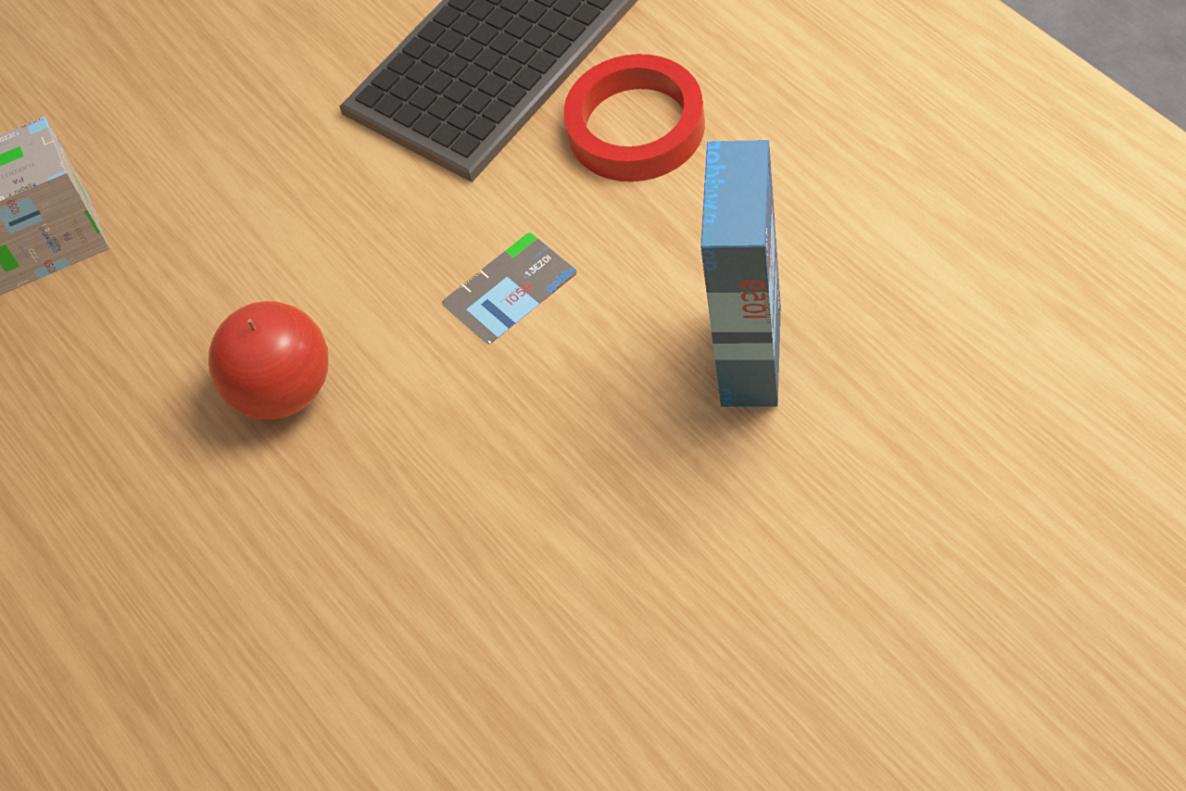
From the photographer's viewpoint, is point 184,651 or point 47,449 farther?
point 47,449

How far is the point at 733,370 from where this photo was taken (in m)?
1.235

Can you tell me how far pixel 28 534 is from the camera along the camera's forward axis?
1.289 m

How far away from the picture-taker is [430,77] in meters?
1.450

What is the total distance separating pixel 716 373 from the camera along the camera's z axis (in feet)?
4.067

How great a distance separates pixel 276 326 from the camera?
1.266 m

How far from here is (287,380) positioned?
1.262 metres

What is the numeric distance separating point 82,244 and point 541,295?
13.73 inches

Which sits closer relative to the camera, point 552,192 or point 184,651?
point 184,651

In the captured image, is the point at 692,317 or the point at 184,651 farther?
the point at 692,317

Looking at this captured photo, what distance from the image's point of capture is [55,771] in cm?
119.1

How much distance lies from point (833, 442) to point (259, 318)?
392mm

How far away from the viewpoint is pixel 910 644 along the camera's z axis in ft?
3.824

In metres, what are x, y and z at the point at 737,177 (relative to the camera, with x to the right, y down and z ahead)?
(0.088, -0.133, 1.148)

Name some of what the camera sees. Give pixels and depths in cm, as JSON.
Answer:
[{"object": "card", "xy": [509, 287], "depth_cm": 134.9}, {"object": "box", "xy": [742, 271], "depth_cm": 114.2}]

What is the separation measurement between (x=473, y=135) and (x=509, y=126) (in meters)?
0.028

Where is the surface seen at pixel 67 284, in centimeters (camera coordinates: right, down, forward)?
(-39.0, -8.2, 140.2)

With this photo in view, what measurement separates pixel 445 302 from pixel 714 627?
32.3 cm
